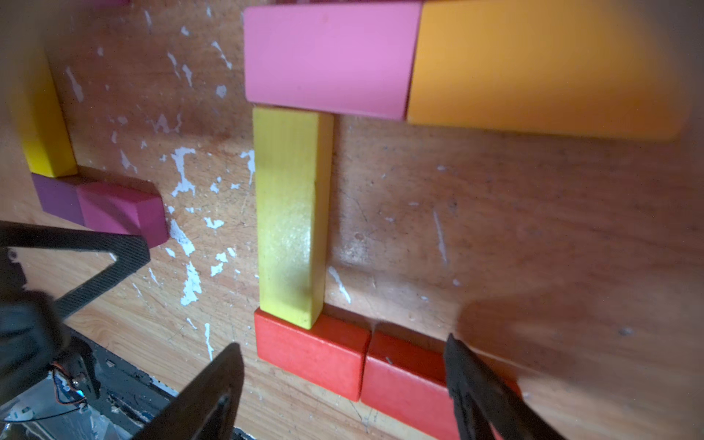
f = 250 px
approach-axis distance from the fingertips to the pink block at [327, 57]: 0.03 metres
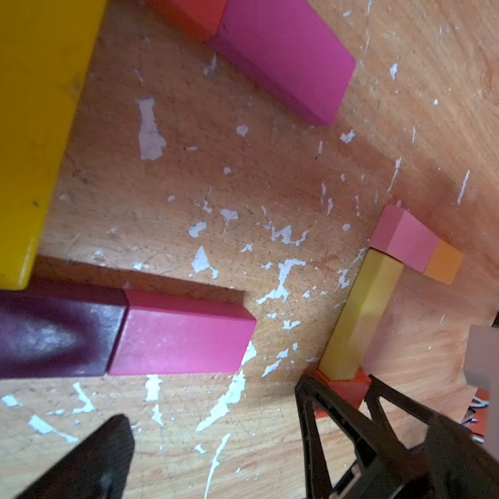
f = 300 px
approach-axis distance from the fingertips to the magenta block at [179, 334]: 0.04 metres
